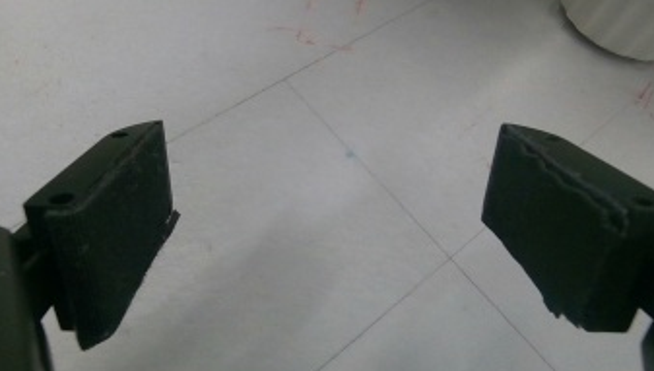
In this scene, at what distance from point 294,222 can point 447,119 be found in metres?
0.076

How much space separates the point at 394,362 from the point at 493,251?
5.1cm

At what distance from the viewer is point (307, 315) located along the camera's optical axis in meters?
0.129

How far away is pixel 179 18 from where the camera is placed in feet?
0.594

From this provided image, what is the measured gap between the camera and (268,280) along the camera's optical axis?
5.21 inches

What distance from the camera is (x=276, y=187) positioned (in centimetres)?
14.8

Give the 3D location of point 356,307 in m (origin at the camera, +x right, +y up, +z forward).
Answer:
(0.009, -0.038, 0.132)

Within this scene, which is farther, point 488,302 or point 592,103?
point 592,103

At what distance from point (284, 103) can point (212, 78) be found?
31 millimetres

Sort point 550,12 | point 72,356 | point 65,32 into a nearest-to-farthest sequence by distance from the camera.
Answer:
point 72,356 → point 65,32 → point 550,12

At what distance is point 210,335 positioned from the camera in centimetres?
12.3

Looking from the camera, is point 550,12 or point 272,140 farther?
point 550,12

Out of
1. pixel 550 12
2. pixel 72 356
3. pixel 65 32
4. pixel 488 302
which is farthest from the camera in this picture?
pixel 550 12

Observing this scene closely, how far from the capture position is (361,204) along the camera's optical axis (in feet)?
0.488

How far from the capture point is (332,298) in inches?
5.21

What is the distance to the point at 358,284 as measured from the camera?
0.135 m

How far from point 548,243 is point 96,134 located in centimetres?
14.7

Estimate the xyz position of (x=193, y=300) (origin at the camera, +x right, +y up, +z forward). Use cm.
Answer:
(-4.1, -3.5, 12.7)

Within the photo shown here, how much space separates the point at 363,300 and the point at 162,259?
6.5 cm

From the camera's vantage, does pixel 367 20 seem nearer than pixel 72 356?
No

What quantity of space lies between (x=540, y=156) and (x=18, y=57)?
189 mm

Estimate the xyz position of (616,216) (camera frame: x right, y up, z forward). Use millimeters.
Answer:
(45, -5, 68)

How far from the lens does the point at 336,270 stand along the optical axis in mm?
137
